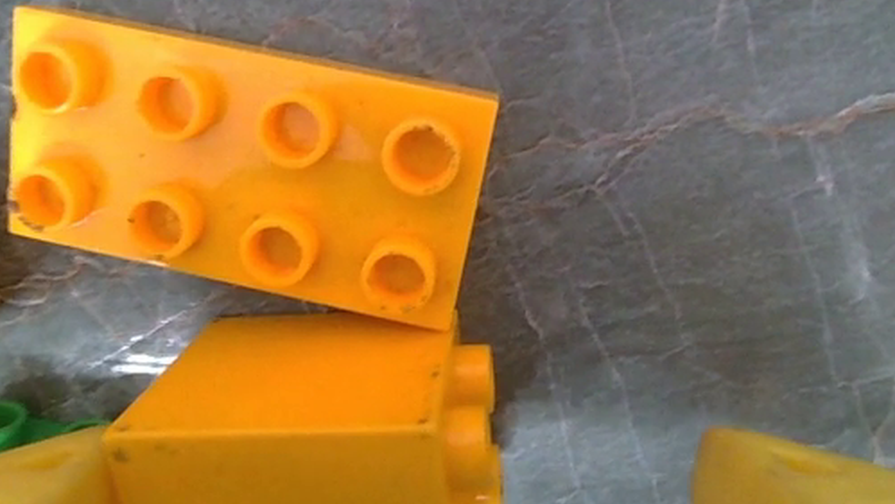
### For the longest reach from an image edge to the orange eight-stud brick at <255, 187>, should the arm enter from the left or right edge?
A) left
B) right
B

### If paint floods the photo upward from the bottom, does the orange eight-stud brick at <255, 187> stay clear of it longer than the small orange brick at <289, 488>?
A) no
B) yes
B

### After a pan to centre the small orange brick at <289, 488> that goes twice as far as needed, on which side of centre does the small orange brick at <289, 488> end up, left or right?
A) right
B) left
A

